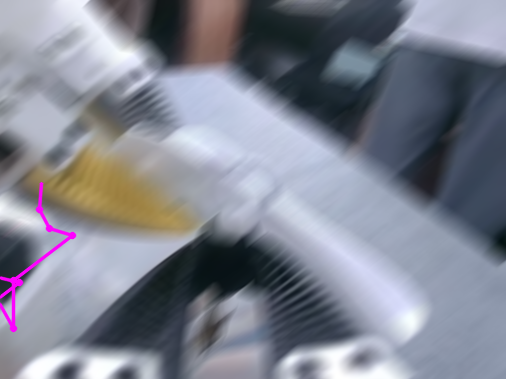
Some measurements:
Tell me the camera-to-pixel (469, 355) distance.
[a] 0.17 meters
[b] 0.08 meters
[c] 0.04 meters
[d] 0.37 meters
d
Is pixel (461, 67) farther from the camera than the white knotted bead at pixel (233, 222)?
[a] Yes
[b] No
a
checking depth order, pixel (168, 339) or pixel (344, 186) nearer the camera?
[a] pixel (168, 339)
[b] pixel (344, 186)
a
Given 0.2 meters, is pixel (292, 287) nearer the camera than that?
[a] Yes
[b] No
a
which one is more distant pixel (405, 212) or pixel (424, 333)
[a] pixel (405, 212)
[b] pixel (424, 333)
a
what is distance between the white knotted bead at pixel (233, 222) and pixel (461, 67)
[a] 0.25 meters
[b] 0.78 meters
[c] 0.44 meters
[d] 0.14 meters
b
